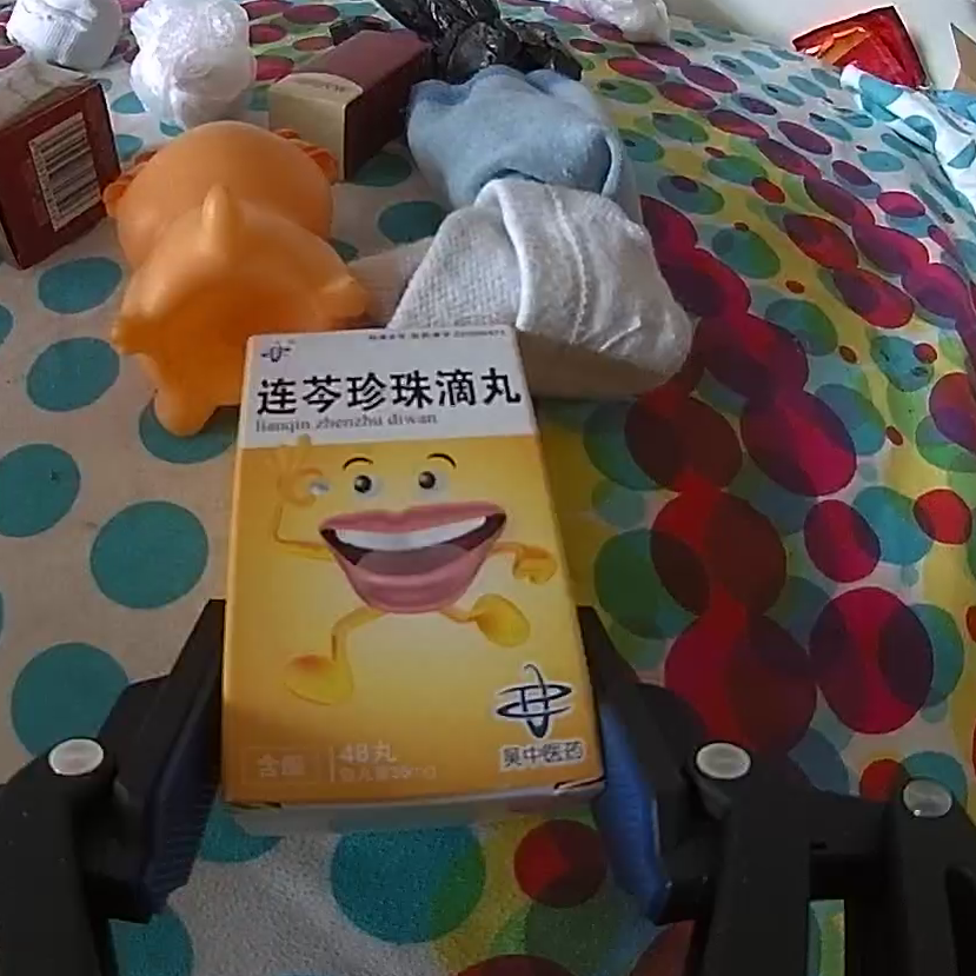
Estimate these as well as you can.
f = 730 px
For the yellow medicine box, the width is forty-nine millimetres.
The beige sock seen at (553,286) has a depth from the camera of one hundred thirty-seven millimetres.
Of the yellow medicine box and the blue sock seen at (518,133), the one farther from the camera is the blue sock.
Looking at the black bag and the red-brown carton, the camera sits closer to the red-brown carton.
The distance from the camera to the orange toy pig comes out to one hundred twenty-seven millimetres.
